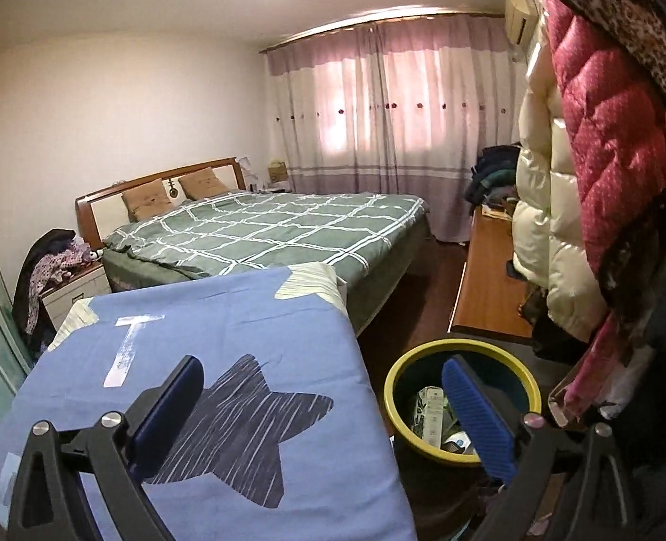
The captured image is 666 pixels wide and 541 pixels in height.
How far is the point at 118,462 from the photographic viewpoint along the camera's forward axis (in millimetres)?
46

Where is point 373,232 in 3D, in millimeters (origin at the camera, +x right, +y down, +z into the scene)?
(214, -202, 1516)

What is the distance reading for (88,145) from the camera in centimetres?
173.9

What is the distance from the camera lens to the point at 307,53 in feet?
9.894

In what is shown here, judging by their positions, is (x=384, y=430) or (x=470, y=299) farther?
(x=470, y=299)

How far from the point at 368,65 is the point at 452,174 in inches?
63.66

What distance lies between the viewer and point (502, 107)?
239.0cm

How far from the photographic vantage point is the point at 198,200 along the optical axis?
2.598 metres

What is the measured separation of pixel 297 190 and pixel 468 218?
221.6 cm

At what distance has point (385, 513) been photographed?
0.186m

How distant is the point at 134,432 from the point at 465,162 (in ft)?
10.700

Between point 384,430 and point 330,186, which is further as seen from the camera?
point 330,186

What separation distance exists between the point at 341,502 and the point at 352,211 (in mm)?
1947

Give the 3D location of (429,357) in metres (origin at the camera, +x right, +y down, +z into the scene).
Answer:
(0.166, 0.148, 0.462)

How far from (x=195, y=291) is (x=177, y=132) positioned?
2.869 metres

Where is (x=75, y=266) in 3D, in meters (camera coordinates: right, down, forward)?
(-1.988, -0.047, 1.595)

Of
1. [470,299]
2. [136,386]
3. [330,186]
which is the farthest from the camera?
[330,186]

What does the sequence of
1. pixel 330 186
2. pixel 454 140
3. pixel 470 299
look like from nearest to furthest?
pixel 470 299 < pixel 454 140 < pixel 330 186

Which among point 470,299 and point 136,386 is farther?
point 470,299

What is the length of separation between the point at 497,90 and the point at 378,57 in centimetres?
140.1

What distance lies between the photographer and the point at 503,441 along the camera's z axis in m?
0.064

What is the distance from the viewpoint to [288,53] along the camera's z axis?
3.122m

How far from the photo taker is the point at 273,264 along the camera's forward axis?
119.4 centimetres
